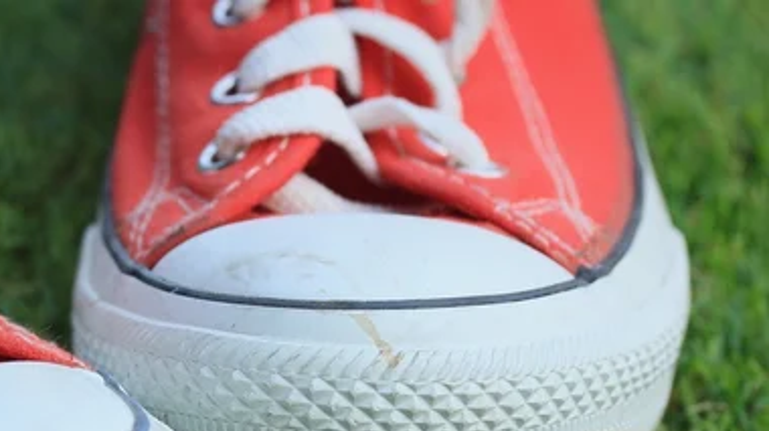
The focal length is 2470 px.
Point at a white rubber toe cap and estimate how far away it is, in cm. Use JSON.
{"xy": [355, 262], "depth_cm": 40.3}
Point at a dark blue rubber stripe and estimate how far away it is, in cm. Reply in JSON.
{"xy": [395, 304], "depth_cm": 39.7}
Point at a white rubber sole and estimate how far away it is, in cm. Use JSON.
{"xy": [401, 381], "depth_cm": 39.3}
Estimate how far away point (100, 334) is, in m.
0.429
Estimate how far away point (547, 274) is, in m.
0.410
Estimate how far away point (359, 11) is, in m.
0.444
